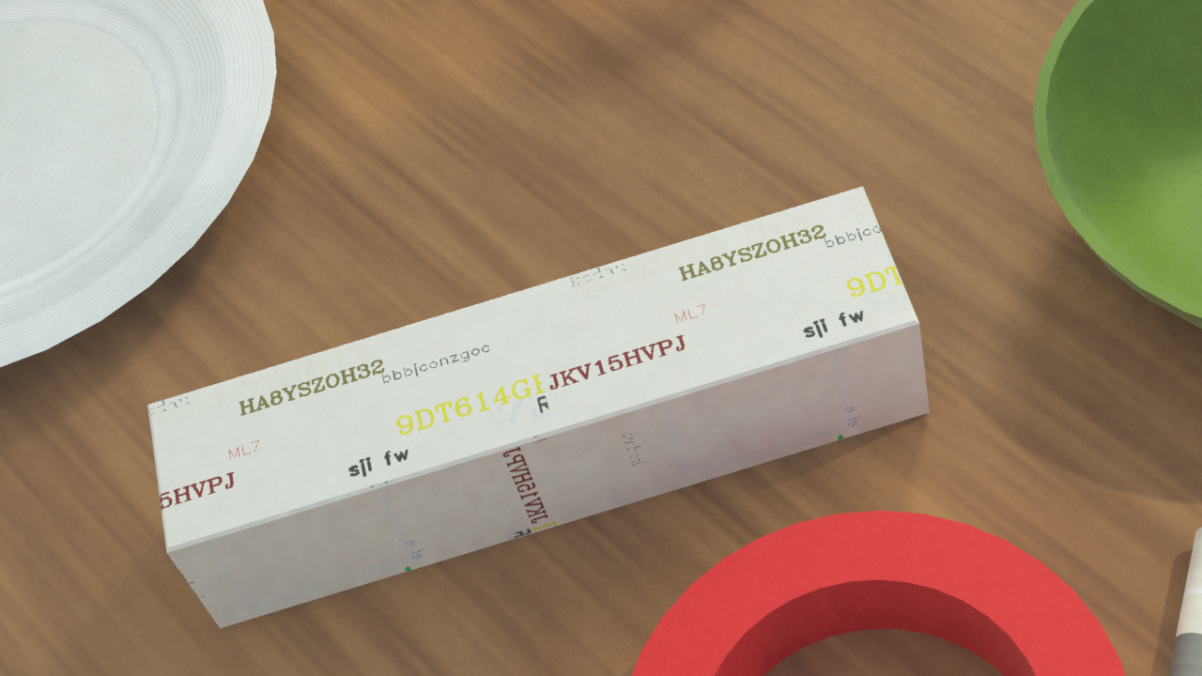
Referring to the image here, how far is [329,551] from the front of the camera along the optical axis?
0.524m

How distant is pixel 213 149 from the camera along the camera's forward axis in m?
0.618

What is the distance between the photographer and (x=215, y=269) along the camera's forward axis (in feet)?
1.999

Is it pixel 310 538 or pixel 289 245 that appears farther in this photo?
pixel 289 245

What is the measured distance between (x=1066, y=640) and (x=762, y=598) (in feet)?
0.223

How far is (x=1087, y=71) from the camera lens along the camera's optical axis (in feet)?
1.828

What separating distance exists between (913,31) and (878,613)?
0.620 ft

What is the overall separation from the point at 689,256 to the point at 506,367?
2.08 inches

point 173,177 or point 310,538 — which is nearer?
point 310,538

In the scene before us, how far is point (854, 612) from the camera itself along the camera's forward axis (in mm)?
501

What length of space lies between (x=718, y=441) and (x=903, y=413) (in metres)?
0.048

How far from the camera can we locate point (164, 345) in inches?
23.50

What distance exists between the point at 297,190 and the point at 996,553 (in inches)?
9.45

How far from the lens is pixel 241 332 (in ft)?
1.950

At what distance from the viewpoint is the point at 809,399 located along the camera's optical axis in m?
0.521

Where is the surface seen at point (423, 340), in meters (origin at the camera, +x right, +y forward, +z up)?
(-0.043, 0.530, -0.001)

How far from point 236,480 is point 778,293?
0.137 meters

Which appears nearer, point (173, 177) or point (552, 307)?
point (552, 307)

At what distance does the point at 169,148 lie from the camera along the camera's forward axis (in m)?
0.629

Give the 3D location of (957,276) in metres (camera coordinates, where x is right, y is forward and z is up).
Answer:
(0.093, 0.561, 0.016)

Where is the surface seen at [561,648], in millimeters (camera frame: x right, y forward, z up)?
(-10, 520, -75)
